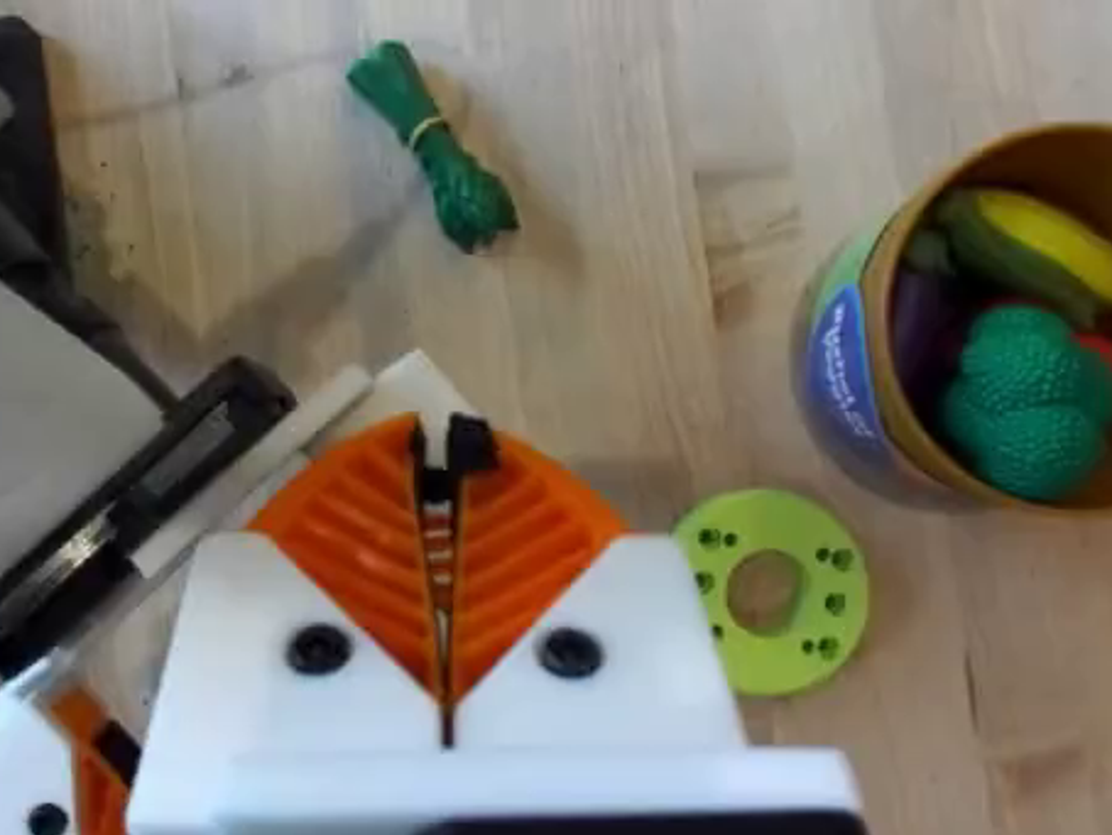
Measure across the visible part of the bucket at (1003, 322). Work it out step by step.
Real span ≈ 13.3 cm
Edges: (996, 143), (996, 505)
Apparent span = 505 − 143 = 362 px
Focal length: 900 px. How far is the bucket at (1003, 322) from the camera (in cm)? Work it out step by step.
Depth = focal length × real span / apparent span = 900 × 13.3 / 362 = 33.1 cm
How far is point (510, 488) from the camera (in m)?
0.172
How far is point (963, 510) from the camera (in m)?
0.412
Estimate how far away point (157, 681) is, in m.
0.407
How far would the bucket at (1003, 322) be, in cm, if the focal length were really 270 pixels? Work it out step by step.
Depth = focal length × real span / apparent span = 270 × 13.3 / 362 = 9.9 cm
